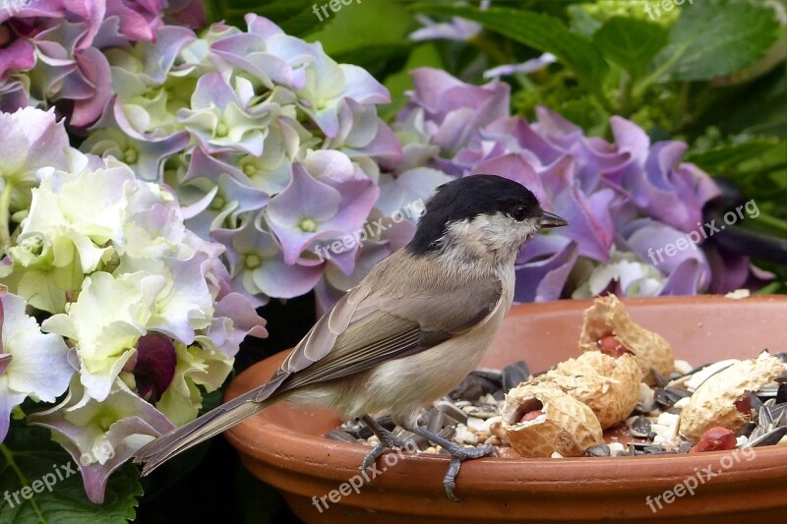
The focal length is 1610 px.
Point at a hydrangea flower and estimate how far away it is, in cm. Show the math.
Pixel: (573, 187)
Edges: (410, 101), (741, 284)
Size in the image = √((741 − 410)² + (284 − 101)²) = 378 px
Real size ≈ 11.1 cm
Distance = focal length × real size / size in the image = 1610 × 11.1 / 378 = 47.3 cm
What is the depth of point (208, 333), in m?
0.380
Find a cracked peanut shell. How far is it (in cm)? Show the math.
Pixel: (550, 424)
Edges: (502, 409), (603, 438)
Size in the image = √((603 − 502)² + (438 − 409)²) = 105 px
Real size ≈ 2.4 cm
Distance = focal length × real size / size in the image = 1610 × 2.4 / 105 = 36.8 cm
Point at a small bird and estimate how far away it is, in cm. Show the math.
Pixel: (402, 325)
Edges: (143, 473), (541, 210)
Size in the image = √((541 − 143)² + (473 − 210)²) = 477 px
Real size ≈ 11.3 cm
Distance = focal length × real size / size in the image = 1610 × 11.3 / 477 = 38.1 cm
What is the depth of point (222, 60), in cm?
42.7
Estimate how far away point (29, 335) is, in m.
0.354
